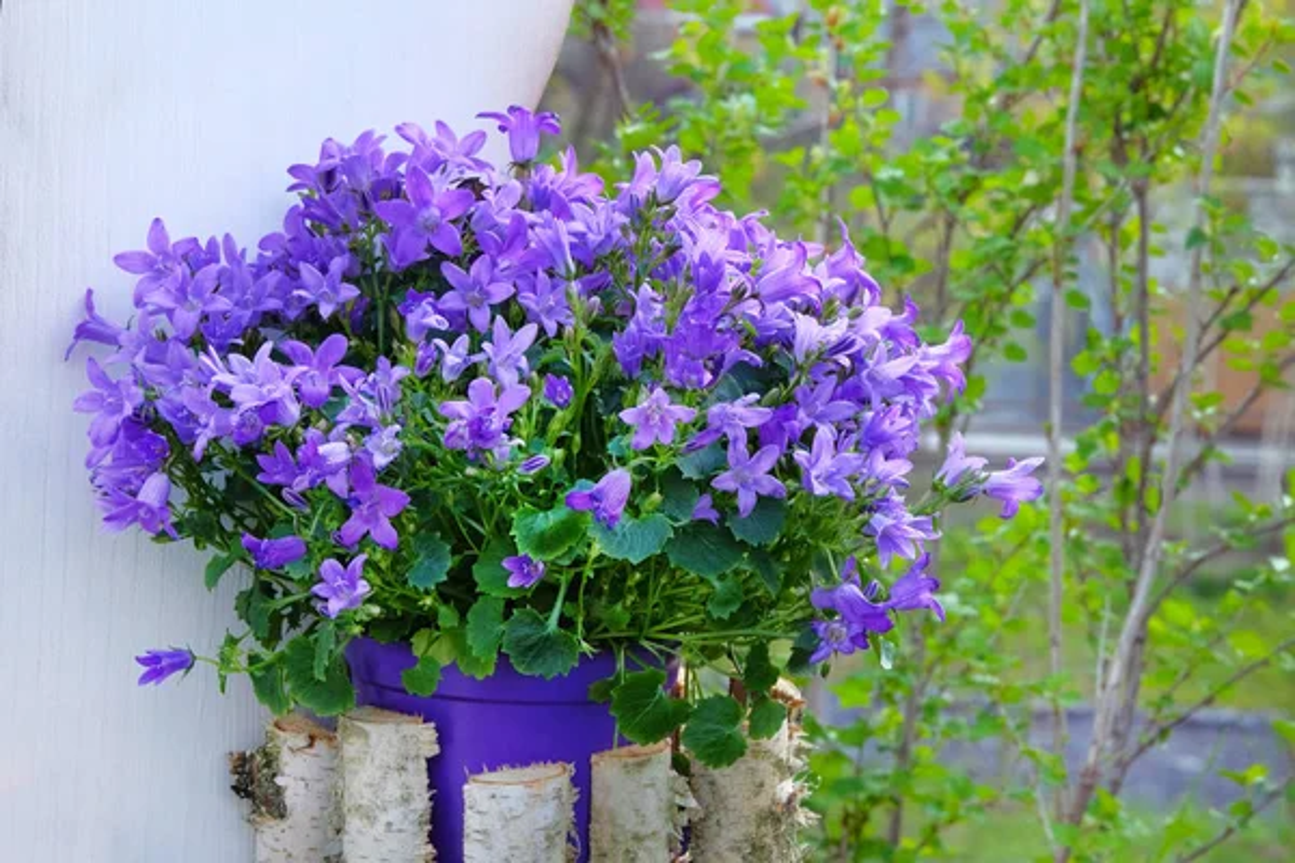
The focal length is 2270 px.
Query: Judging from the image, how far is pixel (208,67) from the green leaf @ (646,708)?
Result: approx. 288 millimeters
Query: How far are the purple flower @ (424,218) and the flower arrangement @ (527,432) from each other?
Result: approx. 89 millimeters
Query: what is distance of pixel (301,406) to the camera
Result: approx. 739 millimeters
